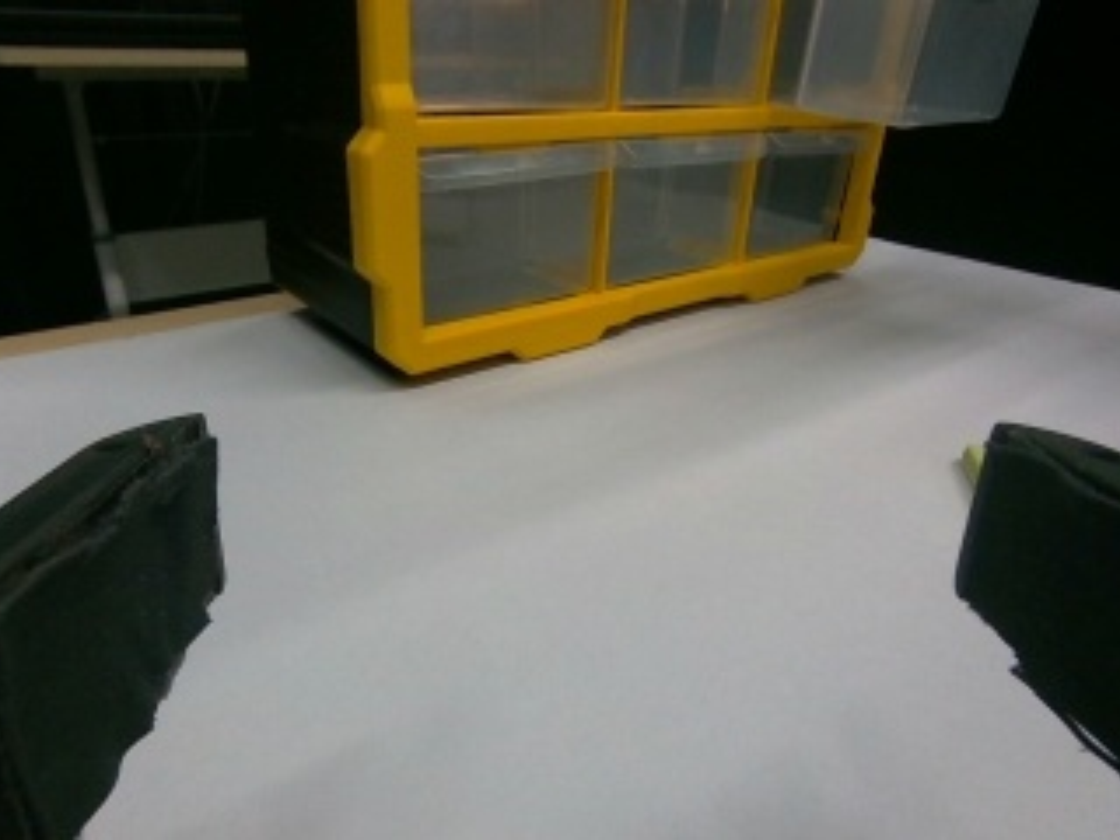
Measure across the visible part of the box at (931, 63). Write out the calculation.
Real size ≈ 14.1 cm
Edge pixels: (778, 63), (1016, 63)
Size in the image = 1016 - 778 = 238 px
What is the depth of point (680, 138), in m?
0.41
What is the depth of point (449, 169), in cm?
33.1
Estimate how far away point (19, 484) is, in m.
0.28
